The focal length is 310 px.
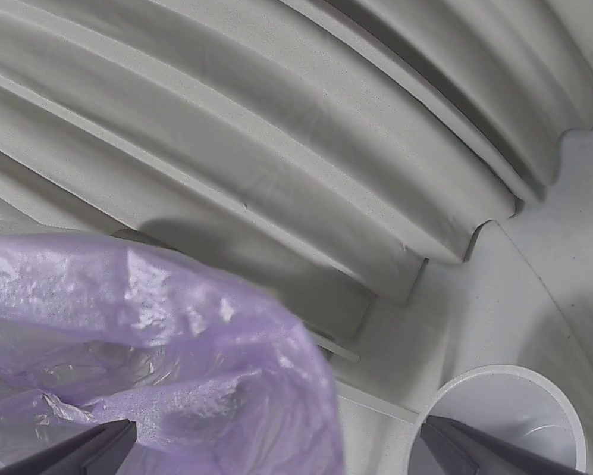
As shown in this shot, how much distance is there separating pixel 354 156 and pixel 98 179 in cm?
64.9

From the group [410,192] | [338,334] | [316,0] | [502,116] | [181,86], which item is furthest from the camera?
[338,334]

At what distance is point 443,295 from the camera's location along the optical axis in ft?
2.47

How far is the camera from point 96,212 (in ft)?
2.71

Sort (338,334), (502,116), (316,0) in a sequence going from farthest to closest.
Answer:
(338,334)
(502,116)
(316,0)

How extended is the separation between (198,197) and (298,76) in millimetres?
407

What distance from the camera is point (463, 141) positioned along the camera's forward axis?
0.59m

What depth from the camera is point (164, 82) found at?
61.7 cm

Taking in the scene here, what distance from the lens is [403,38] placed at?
1.615 feet

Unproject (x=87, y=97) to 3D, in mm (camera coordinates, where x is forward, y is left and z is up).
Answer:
(591, 472, 334)

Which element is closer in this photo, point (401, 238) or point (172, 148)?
point (172, 148)

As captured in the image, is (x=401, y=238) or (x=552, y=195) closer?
(x=552, y=195)

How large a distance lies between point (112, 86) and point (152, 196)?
0.29 m

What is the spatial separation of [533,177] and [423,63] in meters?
0.36

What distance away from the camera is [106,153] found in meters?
0.74

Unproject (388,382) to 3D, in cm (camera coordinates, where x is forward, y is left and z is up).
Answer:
(74.4, -24.8, -37.7)

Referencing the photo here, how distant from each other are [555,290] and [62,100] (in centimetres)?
111.9

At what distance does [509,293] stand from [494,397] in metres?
0.32

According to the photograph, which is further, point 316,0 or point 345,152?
point 345,152

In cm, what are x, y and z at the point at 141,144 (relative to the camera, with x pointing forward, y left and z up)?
(63.0, 34.3, 21.5)

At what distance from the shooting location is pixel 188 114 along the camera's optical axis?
0.67m

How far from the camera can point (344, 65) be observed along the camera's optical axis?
1.750 ft

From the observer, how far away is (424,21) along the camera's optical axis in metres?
0.48
